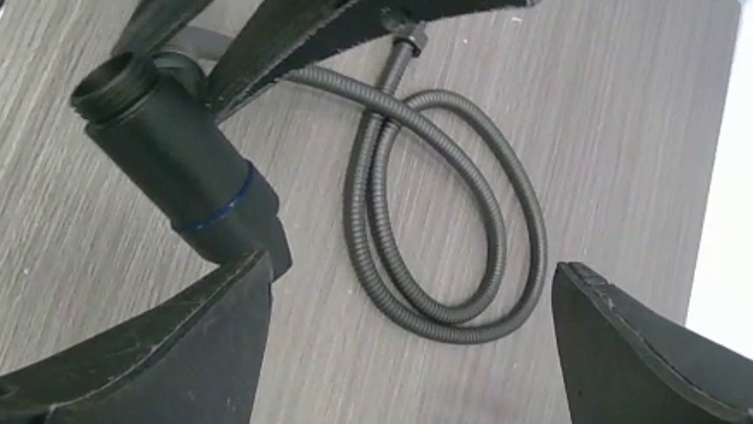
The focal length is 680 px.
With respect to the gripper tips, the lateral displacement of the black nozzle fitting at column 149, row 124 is 57 millimetres to the left.
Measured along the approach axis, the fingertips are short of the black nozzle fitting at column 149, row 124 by 24 millimetres.
